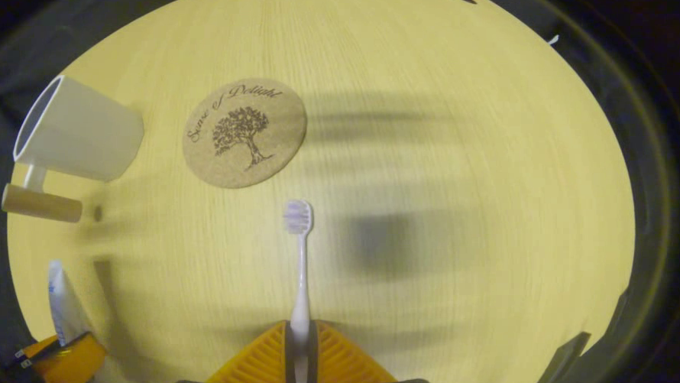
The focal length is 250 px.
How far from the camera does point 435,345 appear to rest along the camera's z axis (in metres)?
0.11

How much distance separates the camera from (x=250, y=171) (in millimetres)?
133

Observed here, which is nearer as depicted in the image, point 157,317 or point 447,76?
point 157,317

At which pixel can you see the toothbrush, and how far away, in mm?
(299,262), 123 mm

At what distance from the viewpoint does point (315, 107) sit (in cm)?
14.8

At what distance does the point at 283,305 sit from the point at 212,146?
0.11 metres

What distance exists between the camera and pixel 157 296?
11.5 cm

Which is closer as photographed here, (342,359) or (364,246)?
(342,359)

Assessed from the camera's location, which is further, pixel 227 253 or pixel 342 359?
pixel 227 253

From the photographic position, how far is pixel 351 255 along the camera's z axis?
0.410 ft

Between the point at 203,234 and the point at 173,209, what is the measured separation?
1.18 inches

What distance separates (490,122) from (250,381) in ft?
0.71

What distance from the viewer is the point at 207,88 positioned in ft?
0.52

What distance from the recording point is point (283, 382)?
67 mm

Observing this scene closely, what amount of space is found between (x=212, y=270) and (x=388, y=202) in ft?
0.35

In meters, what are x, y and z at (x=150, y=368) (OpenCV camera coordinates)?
(-0.137, 0.143, 0.098)

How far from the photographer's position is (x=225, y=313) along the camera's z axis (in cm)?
11.5

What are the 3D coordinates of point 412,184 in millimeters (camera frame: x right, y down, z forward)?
(40, -6, 136)
